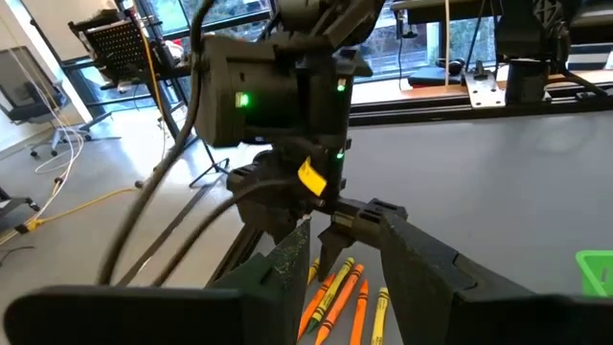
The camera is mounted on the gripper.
(1) How far does the spot at (211, 102) lie from the point of view of this shot? Roughly is fine. Tell me briefly.
Solution: Depth: 208 mm.
(2) How far does the spot at (466, 92) lie from the point of view of this shot? Roughly is fine. Tell me briefly.
Solution: Depth: 594 mm.
(3) How far does the spot at (409, 111) lie from the point of view of this shot? Roughly is fine. Tell me briefly.
Solution: Depth: 573 mm.
(4) How far does the spot at (525, 127) lie from the point of view of this shot? Roughly is fine. Tell me briefly.
Solution: Depth: 476 mm.
(5) How far does the spot at (34, 177) lie from the point of view of this shot? Roughly is fine. Tell me briefly.
Solution: Depth: 3048 mm.
(6) How far does the spot at (130, 22) lie from the point of view of this shot? Roughly is fine. Tell me briefly.
Solution: Depth: 1808 mm.
(7) What depth does the camera see the spot at (595, 42) at? Roughly is fine. Answer in a sentence.
Solution: I'd say 681 mm.
